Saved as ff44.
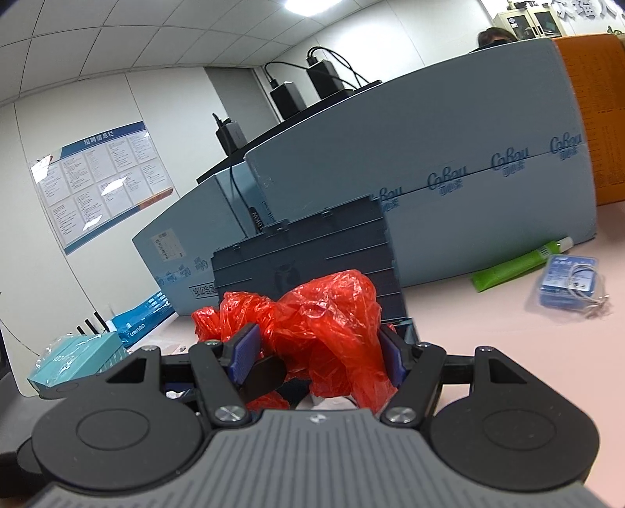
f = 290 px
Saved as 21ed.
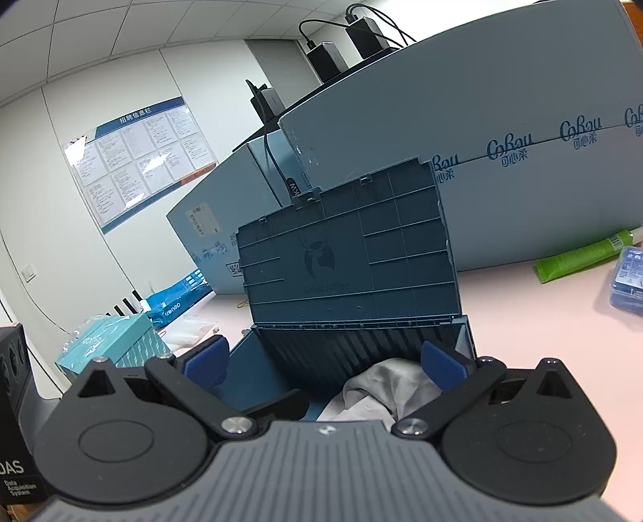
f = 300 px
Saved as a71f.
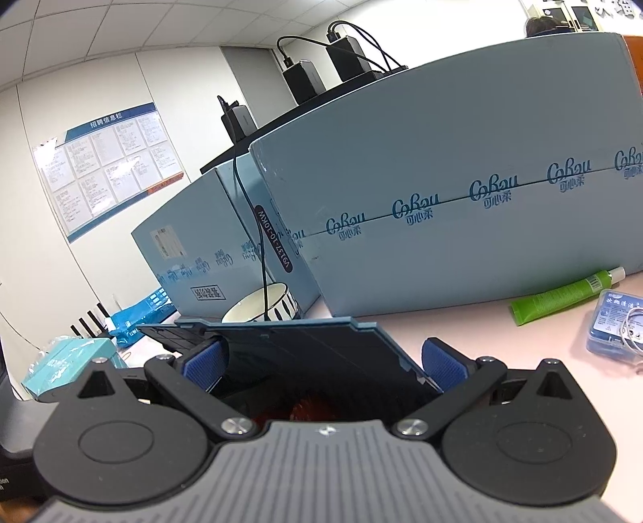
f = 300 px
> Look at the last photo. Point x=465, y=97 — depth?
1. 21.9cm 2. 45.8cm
1.
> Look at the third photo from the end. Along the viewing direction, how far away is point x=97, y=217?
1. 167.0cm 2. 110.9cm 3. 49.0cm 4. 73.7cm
1.
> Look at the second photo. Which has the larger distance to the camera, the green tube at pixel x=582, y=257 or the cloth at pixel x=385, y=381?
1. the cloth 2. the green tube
2.
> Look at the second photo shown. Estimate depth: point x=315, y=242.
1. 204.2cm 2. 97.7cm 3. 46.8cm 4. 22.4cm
4.
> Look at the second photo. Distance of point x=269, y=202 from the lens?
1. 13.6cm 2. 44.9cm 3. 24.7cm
2.
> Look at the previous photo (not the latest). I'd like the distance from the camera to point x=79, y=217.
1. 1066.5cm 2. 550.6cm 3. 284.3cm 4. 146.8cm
4.
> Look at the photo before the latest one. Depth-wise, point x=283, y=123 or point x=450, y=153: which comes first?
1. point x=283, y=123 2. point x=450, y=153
2.
